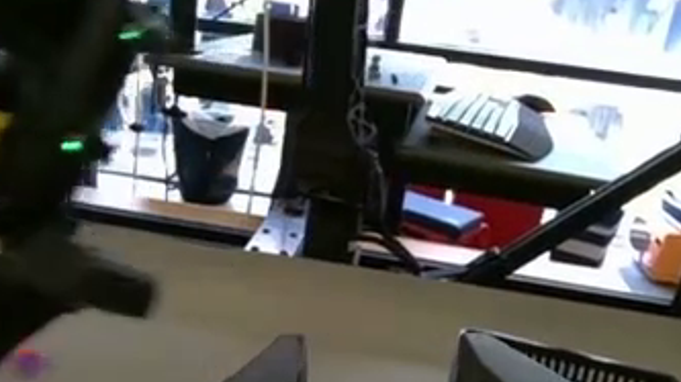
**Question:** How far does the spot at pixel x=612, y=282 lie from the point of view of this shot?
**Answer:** Roughly 29.1 in

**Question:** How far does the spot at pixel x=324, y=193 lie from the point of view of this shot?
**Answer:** Roughly 26.0 in

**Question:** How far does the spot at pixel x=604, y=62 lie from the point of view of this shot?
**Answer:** Roughly 131.3 in

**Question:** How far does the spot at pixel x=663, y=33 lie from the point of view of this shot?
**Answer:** Roughly 129.2 in

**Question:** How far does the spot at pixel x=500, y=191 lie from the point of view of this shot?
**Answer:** Roughly 40.7 in

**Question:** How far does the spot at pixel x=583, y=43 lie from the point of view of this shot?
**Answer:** Roughly 130.9 in

